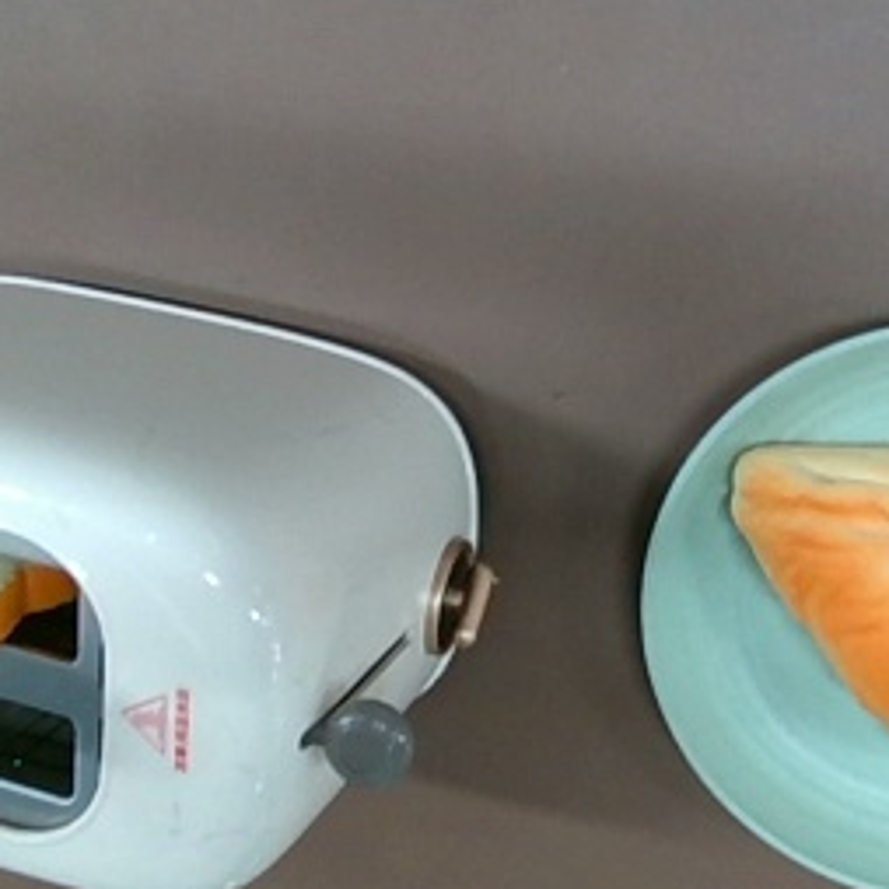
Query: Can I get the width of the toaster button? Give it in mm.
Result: 23 mm.
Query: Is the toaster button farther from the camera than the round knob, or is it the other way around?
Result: The round knob.
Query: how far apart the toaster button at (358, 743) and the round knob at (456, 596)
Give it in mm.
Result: 101 mm.
